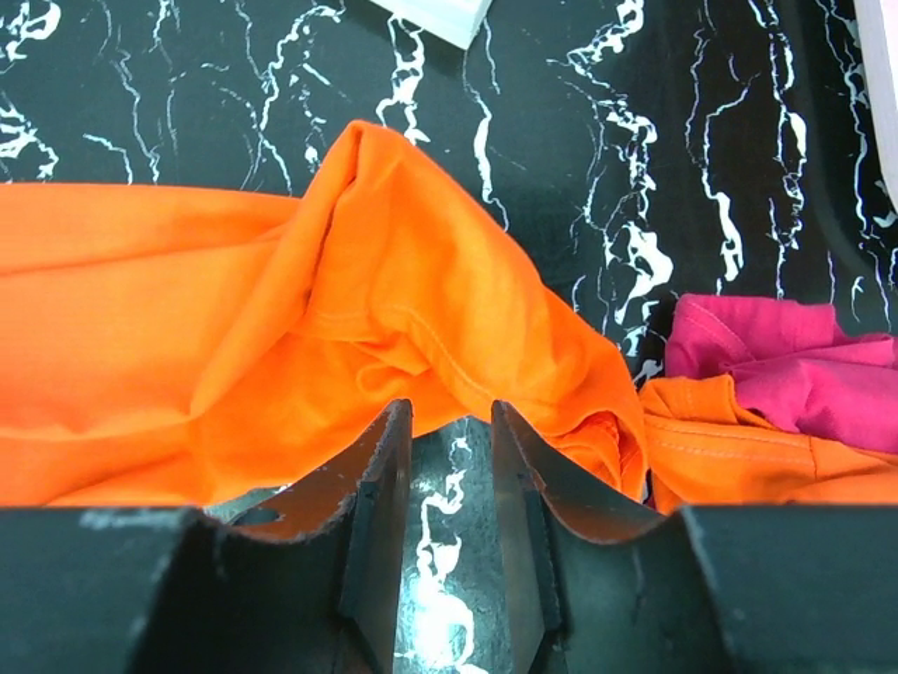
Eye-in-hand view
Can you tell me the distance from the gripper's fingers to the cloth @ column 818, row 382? about 18.7 cm
